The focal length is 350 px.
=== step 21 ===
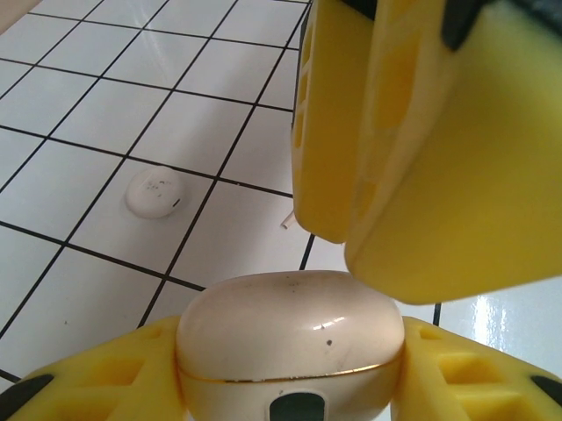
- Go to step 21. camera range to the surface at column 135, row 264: 11.0in
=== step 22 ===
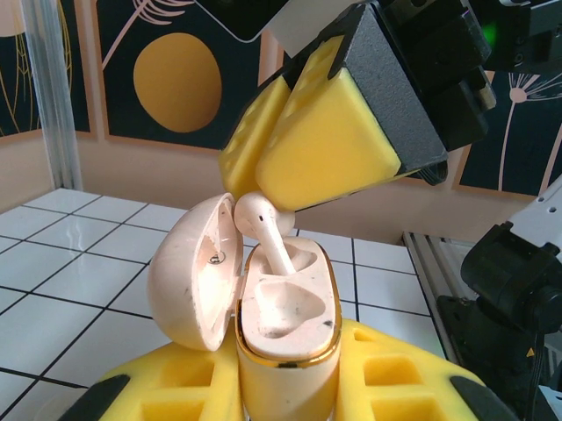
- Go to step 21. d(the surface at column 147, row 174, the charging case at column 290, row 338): 10.5in
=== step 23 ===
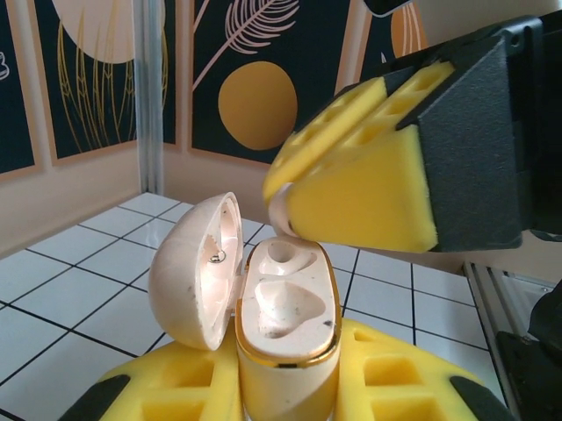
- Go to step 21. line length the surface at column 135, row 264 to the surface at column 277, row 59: 10.9in
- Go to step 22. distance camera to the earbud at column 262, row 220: 3.7in
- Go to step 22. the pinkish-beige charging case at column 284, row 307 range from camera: 3.0in
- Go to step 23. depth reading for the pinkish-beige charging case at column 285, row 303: 3.2in
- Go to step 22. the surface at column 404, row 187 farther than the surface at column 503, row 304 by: 13.1in
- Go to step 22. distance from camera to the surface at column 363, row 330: 3.1in
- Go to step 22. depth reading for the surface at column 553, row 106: 22.2in
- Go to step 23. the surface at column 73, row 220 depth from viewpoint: 26.7in
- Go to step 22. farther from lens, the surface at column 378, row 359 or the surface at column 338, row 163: the surface at column 338, row 163
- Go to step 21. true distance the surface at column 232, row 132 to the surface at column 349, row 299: 11.7in
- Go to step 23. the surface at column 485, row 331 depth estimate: 19.6in
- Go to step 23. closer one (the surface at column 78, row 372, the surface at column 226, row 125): the surface at column 78, row 372
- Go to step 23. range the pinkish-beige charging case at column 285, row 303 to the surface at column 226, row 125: 28.3in
